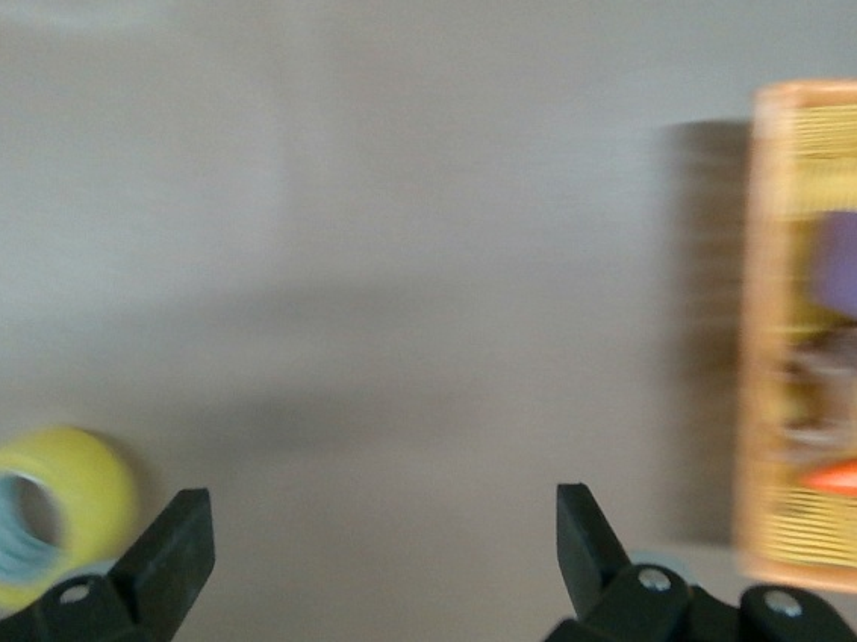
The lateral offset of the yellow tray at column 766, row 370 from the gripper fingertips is 20.1cm to the right.
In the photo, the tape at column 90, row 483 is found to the left of the gripper.
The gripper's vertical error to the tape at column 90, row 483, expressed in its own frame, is 10.0cm down.
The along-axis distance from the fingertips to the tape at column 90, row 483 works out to 21.4cm.
